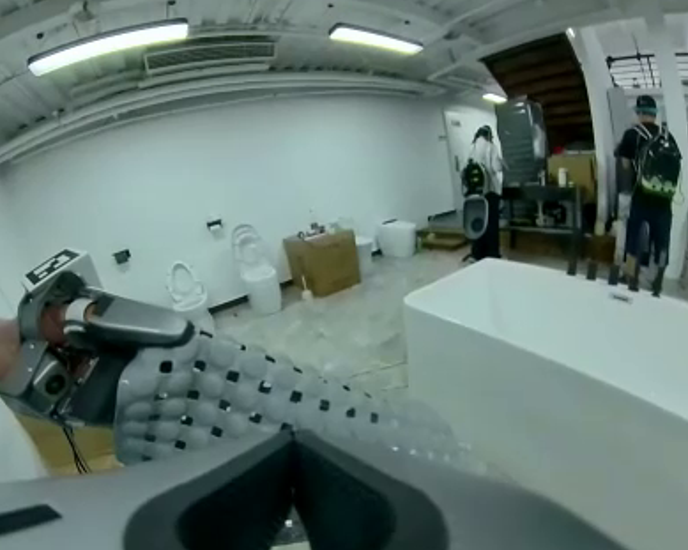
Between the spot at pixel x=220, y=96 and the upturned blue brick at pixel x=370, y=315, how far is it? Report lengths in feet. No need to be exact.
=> Not in view.
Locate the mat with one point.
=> x=250, y=384
